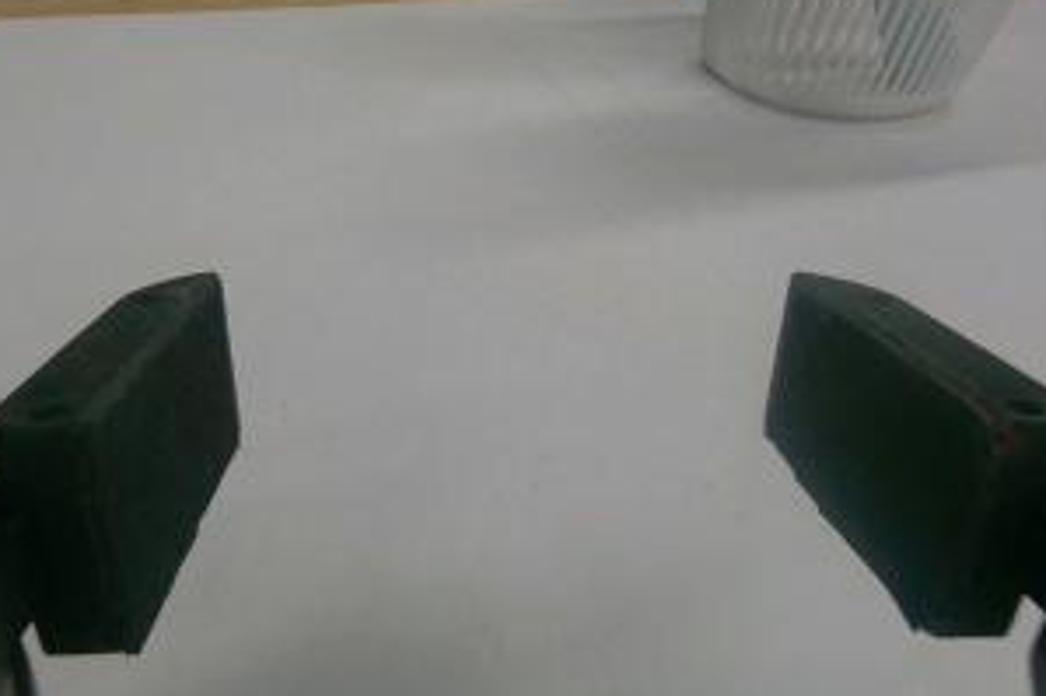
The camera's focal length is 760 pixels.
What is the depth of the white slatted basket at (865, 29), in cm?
31.7
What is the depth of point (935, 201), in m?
0.291
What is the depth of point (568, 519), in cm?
17.1
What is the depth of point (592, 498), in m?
0.176
